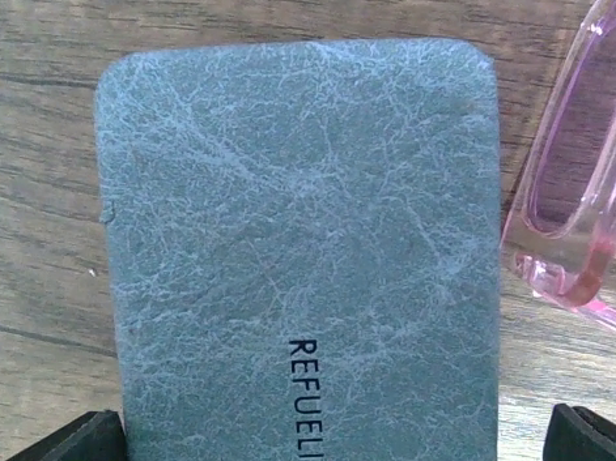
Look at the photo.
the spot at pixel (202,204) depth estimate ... 8.3 cm
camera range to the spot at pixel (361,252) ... 8.2 cm
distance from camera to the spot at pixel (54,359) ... 12.4 cm
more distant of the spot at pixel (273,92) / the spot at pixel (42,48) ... the spot at pixel (42,48)
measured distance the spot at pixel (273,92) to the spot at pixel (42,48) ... 6.7 cm
